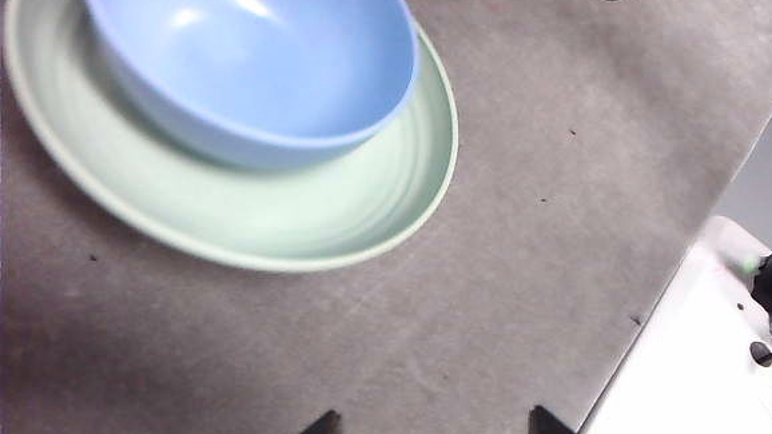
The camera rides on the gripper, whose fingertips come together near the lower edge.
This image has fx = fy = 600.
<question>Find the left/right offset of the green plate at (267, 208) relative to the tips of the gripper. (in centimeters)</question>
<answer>left by 9.7 centimeters</answer>
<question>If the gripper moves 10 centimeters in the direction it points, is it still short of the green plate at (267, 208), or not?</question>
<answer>yep</answer>
